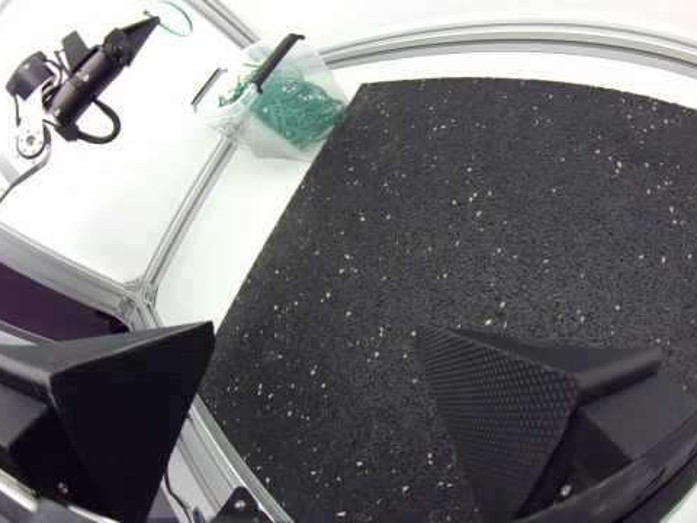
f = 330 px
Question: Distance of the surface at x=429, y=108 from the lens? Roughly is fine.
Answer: About 41cm

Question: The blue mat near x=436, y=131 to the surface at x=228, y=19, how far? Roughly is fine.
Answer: No blue mat in this image

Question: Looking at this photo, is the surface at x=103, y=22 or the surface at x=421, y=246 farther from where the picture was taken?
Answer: The surface at x=103, y=22

